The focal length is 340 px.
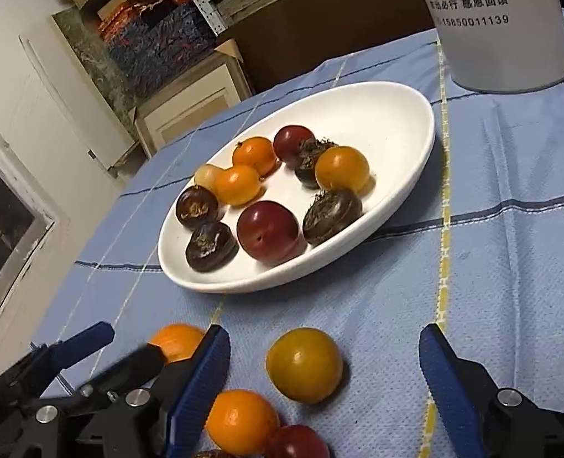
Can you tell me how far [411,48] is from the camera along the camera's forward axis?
41.8 cm

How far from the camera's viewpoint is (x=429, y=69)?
13.63 inches

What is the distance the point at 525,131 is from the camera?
0.201 meters

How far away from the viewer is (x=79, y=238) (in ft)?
4.188

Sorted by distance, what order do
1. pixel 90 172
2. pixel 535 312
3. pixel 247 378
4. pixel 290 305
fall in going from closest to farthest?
pixel 535 312, pixel 247 378, pixel 290 305, pixel 90 172

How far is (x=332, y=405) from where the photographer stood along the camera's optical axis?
14.9 cm

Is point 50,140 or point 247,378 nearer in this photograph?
point 247,378

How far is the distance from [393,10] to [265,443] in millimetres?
1115

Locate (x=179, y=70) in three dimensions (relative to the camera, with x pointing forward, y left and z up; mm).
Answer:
(1349, 470, 696)

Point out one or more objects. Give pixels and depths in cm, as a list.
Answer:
- yellow fruit (303, 365): 14.0 cm

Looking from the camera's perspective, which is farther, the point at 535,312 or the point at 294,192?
the point at 294,192

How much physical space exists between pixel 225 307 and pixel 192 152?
0.395m

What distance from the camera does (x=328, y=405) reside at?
14.9 cm

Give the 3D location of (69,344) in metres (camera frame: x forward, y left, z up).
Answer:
(0.201, 0.156, -0.080)

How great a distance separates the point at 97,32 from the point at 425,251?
1.804 m

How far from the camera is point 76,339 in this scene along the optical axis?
0.683ft

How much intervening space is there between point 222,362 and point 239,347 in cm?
10.4

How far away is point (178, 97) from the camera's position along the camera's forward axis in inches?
50.61
